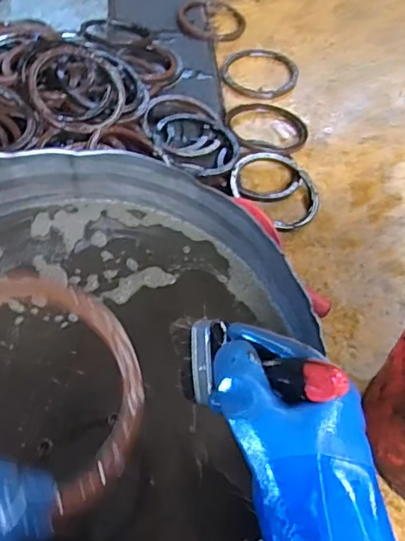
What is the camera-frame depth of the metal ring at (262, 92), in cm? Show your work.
Edges: (219, 68), (297, 79)
Physical size parallel to the image plane ≈ 19.8 cm
Size in the image = sqrt((297 - 219)^2 + (79 - 68)^2) = 79 px
Focal length ≈ 550 px
Depth = focal length * physical size / size in the image = 550 * 19.8 / 79 = 137.8 cm
